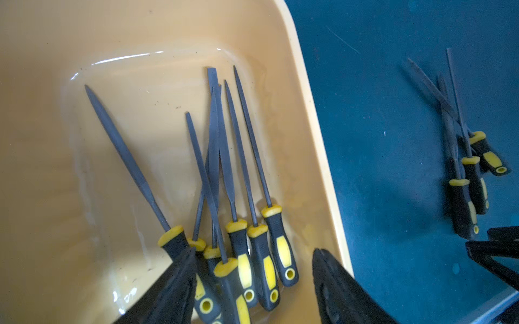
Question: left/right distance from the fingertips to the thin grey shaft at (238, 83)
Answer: left 16 mm

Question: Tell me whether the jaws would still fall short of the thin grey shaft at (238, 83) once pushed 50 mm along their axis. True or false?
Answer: true

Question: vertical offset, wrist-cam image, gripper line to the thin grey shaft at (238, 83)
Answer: up 71 mm

